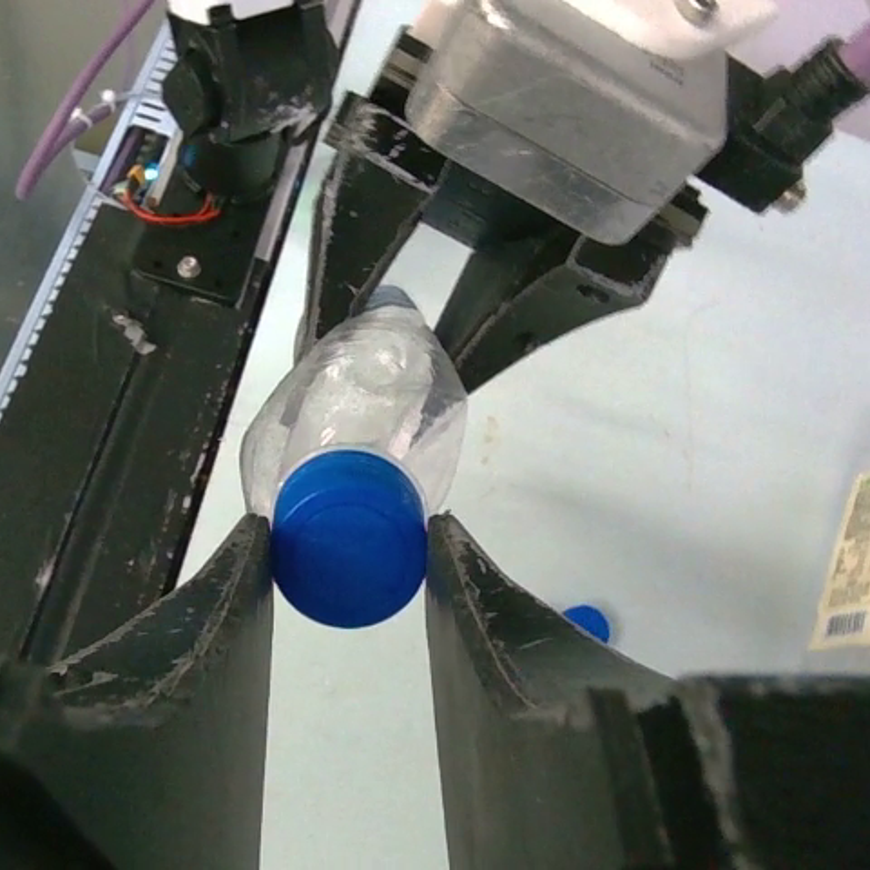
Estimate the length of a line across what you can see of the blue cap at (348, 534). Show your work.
Real size ≈ 3.3 cm
Edge pixels: (348, 448), (348, 628)
Apparent size = 628 − 448 = 180 px
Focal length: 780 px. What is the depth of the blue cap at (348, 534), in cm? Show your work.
Depth = focal length × real size ÷ apparent size = 780 × 3.3 ÷ 180 = 14.3 cm
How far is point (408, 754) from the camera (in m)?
0.431
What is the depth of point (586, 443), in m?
0.526
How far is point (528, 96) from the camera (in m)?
0.107
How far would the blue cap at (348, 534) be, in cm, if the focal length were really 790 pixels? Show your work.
Depth = focal length × real size ÷ apparent size = 790 × 3.3 ÷ 180 = 14.5 cm
